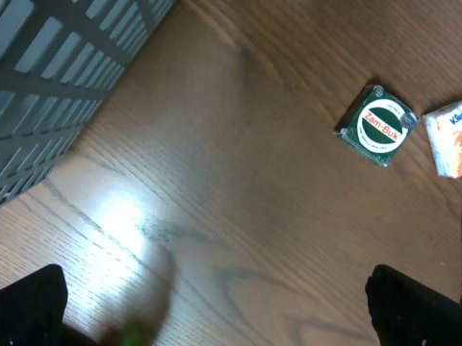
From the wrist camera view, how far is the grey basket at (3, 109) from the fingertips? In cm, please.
12.4
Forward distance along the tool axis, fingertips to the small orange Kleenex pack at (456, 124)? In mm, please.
241
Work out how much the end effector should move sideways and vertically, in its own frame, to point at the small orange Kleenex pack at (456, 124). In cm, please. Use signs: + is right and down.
[25.2, 2.3]
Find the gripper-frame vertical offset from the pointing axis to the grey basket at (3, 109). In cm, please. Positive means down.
-3.6
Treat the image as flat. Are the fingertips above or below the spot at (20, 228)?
below
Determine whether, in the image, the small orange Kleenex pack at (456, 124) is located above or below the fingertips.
above
